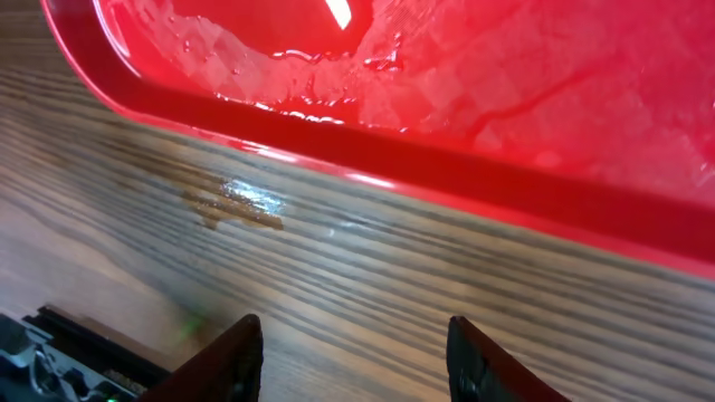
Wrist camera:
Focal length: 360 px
How far is the red tray seen at 515,109 displaced sideways from the gripper fingers? Measure in cm. Round it.
That's 5 centimeters right.
Forward gap along the gripper's pointing direction between gripper tips and the red tray seen at 515,109? Measure in cm. Round it.
Approx. 5 centimeters.
Seen from my wrist camera, is the red tray seen at 515,109 above or below my line, and how far? Measure in cm. Round it.
It's 5 centimeters up.
